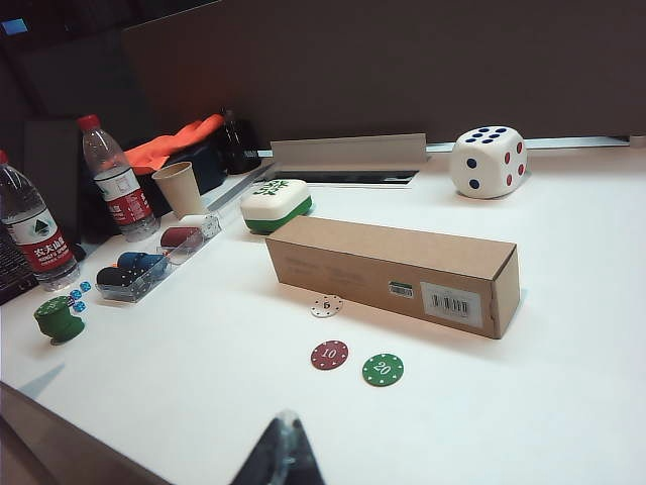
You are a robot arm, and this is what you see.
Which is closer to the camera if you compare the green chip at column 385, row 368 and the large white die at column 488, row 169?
the green chip

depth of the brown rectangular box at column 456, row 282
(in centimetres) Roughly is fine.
42 cm

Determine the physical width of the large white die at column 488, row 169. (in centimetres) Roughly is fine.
11 cm

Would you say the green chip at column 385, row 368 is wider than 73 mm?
no

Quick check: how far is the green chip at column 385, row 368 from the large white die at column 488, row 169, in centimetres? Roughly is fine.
34 cm

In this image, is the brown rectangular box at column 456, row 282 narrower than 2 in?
no

